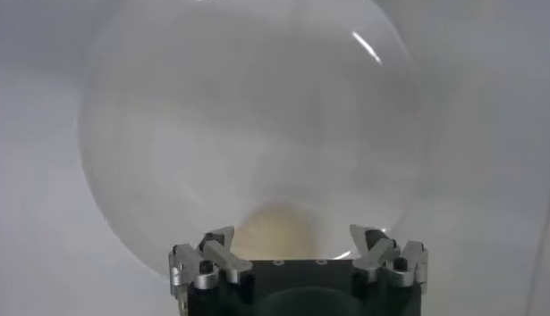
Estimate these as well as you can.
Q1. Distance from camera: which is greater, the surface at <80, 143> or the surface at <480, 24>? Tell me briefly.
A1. I think the surface at <480, 24>.

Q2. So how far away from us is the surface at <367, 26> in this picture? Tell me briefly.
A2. Approximately 0.268 meters.

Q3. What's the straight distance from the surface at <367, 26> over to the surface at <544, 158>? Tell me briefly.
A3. I get 0.246 meters.

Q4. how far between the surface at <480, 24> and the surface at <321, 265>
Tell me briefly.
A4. Just about 0.300 meters.

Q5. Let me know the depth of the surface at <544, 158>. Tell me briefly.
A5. Around 0.315 meters.

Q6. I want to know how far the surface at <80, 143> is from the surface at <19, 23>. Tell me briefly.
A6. Close to 0.114 meters.

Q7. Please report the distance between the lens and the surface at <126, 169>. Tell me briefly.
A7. Approximately 0.266 meters.

